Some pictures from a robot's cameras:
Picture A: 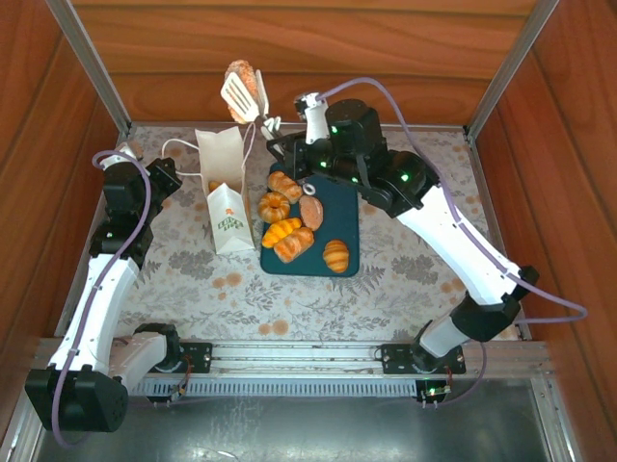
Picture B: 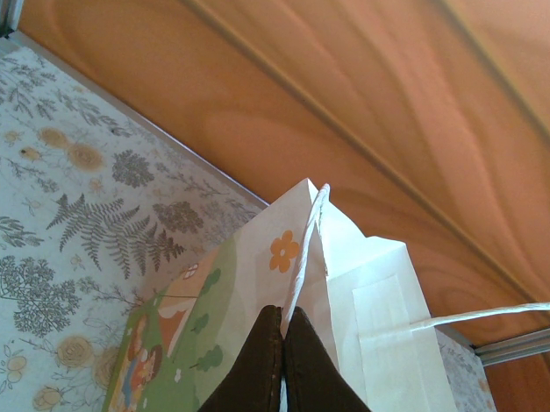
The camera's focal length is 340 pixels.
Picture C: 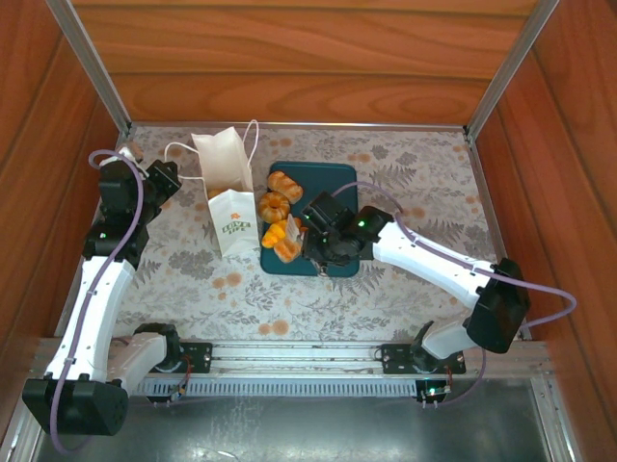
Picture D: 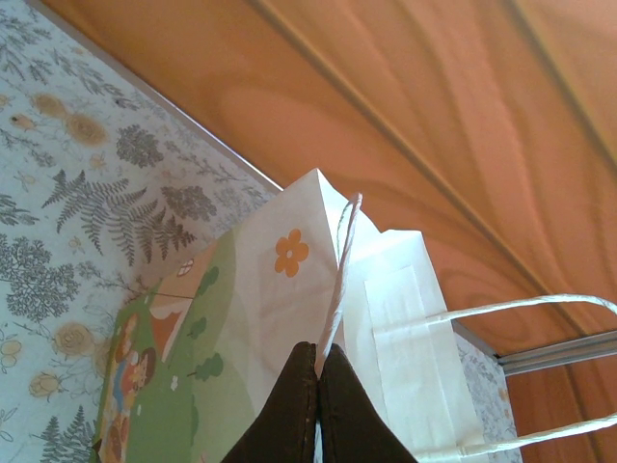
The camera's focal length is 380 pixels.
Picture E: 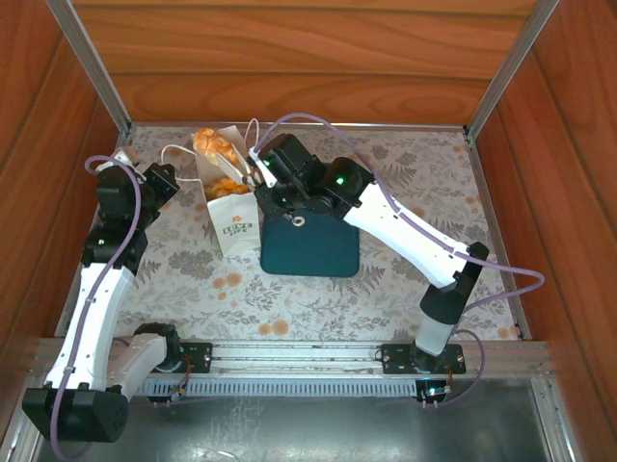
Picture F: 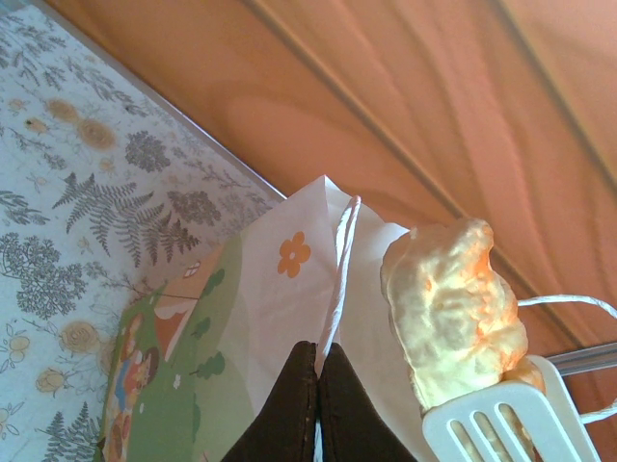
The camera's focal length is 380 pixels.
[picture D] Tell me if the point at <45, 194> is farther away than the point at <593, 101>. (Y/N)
N
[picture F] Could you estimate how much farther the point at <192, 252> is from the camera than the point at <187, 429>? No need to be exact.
232 millimetres
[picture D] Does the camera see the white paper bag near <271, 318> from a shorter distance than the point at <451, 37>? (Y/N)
Y
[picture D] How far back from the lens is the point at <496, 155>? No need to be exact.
548 millimetres
